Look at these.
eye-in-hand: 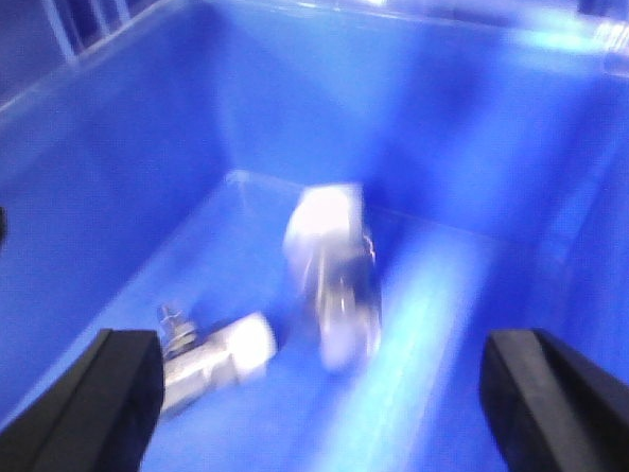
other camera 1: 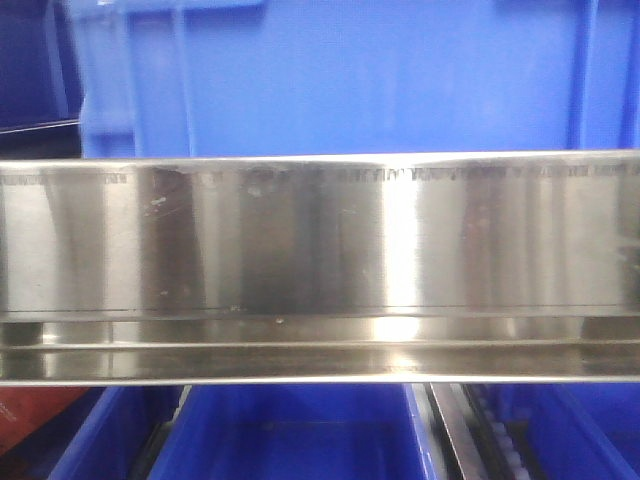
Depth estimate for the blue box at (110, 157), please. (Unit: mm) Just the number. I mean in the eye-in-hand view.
342
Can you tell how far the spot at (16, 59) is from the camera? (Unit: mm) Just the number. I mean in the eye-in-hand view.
429
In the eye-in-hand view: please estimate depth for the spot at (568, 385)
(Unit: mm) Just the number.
89
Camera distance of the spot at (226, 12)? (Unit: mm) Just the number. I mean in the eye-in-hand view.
366
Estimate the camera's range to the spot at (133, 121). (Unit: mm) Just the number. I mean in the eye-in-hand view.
351
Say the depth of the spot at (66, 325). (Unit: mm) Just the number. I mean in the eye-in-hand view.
348
